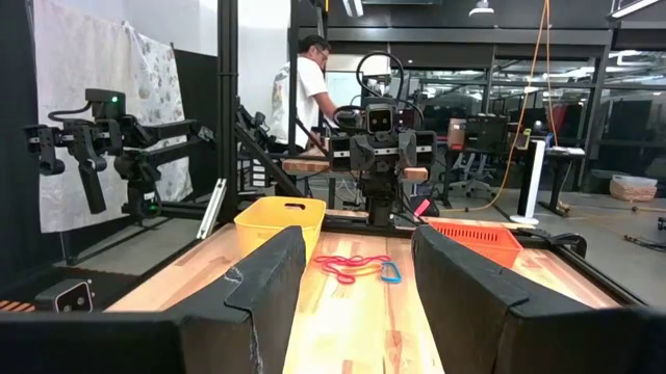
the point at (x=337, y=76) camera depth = 381 cm
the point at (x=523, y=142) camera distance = 363 cm
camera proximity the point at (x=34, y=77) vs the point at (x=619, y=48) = the point at (x=34, y=77)
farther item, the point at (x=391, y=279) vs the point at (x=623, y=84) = the point at (x=623, y=84)
